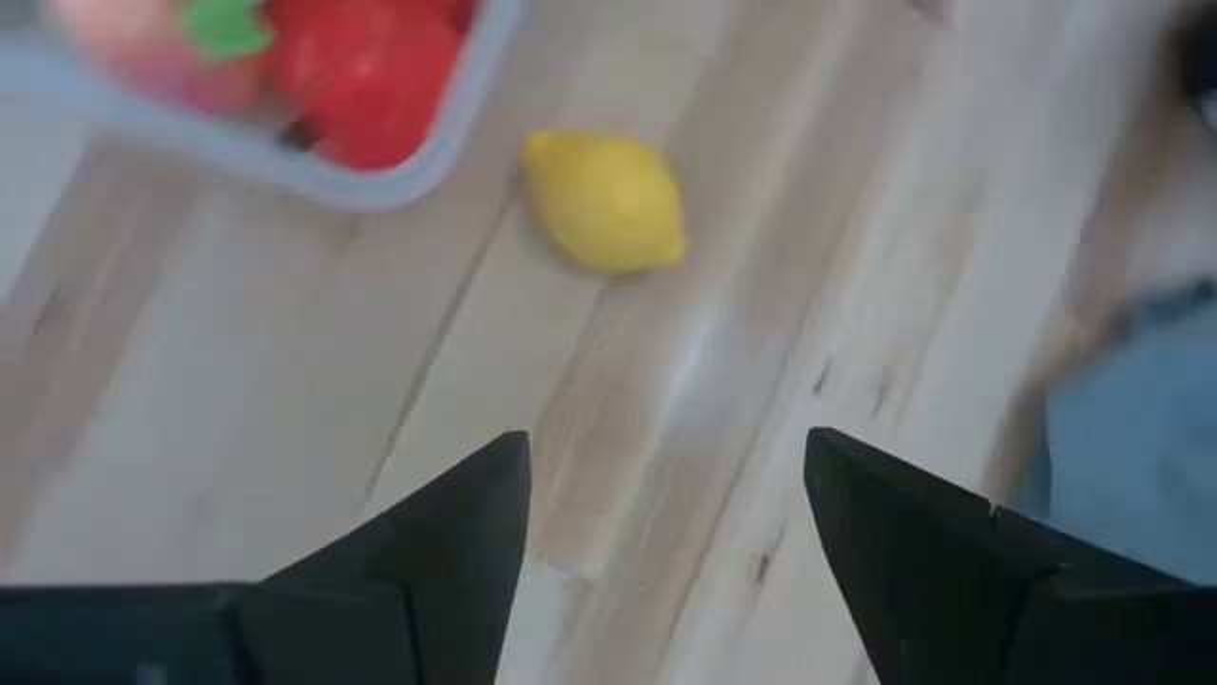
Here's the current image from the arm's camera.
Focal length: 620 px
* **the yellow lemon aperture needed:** 0.05 meters
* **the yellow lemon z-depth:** 0.19 meters
